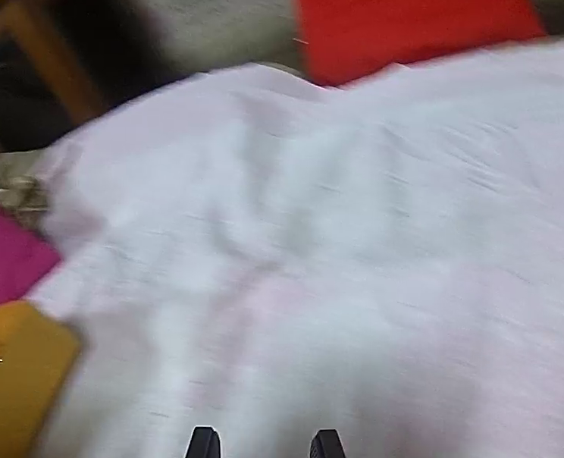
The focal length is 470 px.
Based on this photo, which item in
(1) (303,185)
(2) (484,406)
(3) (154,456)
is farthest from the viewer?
(1) (303,185)

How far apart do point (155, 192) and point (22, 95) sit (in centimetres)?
60.6

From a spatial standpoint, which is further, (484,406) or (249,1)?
(249,1)

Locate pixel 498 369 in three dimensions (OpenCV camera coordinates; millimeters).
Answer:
(105, 63, 200)

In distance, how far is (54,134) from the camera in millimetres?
987

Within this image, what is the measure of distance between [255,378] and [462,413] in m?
0.124

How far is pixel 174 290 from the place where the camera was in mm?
379

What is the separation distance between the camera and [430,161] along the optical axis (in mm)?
370

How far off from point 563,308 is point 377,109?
0.347 m

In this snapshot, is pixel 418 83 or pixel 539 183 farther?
pixel 418 83

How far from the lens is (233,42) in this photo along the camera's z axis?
1.008 m

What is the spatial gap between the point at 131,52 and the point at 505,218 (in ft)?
3.236

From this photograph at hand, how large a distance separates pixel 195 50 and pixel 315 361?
954 mm

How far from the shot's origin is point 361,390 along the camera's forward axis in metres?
0.226

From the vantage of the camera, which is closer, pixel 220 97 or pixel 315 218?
pixel 315 218

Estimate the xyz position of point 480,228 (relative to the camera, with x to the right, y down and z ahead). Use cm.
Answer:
(12.6, -0.4, 27.8)

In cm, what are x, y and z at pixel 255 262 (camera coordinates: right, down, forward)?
(-2.1, 2.6, 35.6)

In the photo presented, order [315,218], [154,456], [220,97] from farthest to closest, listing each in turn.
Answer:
[220,97] > [315,218] > [154,456]

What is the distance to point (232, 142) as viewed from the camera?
0.550 metres

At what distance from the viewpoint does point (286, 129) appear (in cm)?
56.2

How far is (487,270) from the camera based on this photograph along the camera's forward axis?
248 millimetres

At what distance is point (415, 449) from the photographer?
187 mm
